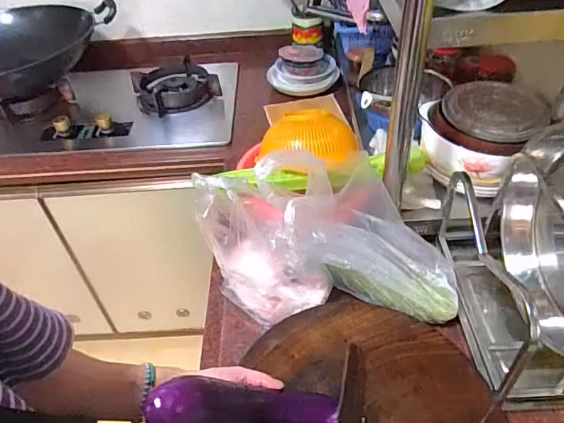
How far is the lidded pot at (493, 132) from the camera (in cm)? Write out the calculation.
Endpoints: (419, 113), (552, 113)
Physical size: about 22.5 cm
Apparent size = 552 - 419 = 133 px
Focal length: about 450 px
Depth = focal length * physical size / apparent size = 450 * 22.5 / 133 = 76.1 cm
